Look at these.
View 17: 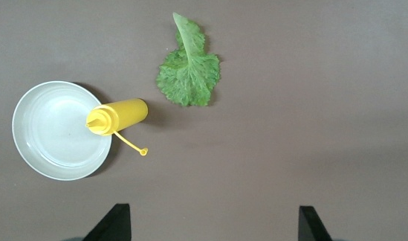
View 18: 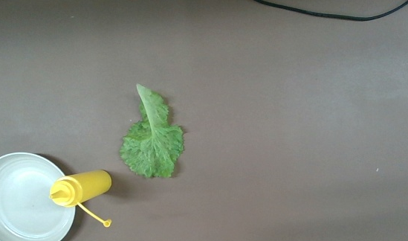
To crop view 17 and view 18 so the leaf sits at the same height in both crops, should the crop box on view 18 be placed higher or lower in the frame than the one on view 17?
Lower.
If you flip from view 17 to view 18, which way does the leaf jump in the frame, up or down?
Down.
